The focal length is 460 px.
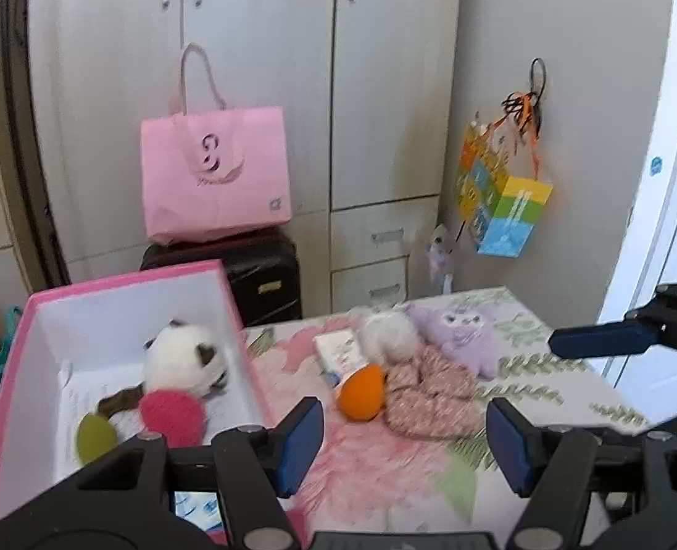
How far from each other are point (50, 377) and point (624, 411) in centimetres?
59.6

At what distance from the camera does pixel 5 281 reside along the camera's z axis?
1026 millimetres

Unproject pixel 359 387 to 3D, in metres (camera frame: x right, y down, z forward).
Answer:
(0.017, 0.099, 0.396)

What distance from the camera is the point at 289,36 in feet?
3.085

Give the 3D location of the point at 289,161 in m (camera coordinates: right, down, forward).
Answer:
(-0.122, -0.275, 1.095)

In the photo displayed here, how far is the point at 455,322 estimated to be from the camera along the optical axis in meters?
0.480

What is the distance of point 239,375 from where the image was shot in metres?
0.394

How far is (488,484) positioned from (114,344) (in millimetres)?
384

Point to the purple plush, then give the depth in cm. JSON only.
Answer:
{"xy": [460, 334], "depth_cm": 46.6}

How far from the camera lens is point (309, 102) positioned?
40.90 inches

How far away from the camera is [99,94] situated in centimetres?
84.3

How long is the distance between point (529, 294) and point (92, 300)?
0.895m

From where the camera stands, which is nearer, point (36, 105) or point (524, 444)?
point (524, 444)

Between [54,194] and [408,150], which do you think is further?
[408,150]

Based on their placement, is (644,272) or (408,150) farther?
(408,150)

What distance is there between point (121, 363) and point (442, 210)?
1071 mm

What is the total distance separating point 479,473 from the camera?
0.353 meters

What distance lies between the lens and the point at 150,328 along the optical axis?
0.441 metres

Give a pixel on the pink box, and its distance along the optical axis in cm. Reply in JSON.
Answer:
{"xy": [10, 388], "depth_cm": 28.6}
